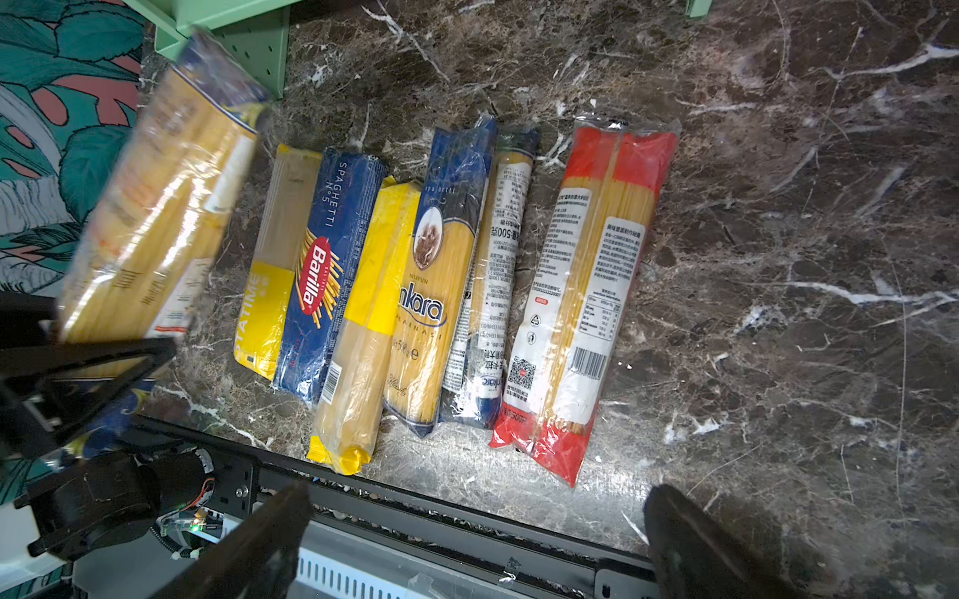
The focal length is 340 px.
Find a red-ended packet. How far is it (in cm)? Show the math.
Pixel: (617, 167)
Opposite edges: (533, 282), (624, 309)
Size in pixels = sqrt((624 - 533)^2 + (309 - 282)^2) = 95 px
Actual size ≈ 7.8 cm
Distance = focal length * actual size / size in pixels = 340 * 7.8 / 95 = 27.9 cm
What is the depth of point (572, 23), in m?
0.333
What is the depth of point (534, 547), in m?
0.320
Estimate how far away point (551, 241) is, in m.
0.302
